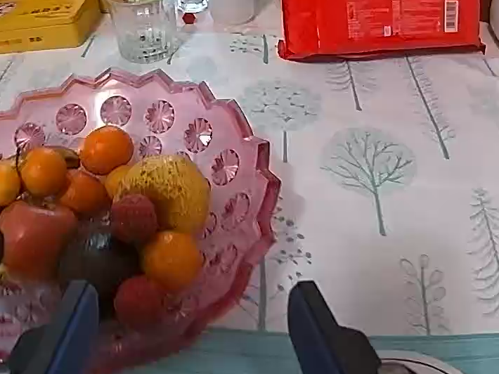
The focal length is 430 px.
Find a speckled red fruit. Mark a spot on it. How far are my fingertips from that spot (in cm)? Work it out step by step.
Where the fingertips would meet: pixel (196, 296), depth ≈ 12.9 cm
Speckled red fruit: pixel (133, 215), depth ≈ 27.0 cm
Forward = object depth − fingertip depth = 27.0 − 12.9 = 14.1 cm
Right of the fingertips ≈ -3.8 cm
Down from the fingertips ≈ -1.3 cm
Distance = √(forward² + right² + down²) = √(14.1² + (-3.8)² + (-1.3)²) = 14.7 cm
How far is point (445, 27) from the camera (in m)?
0.45
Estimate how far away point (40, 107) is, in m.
0.39
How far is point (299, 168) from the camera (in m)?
0.39
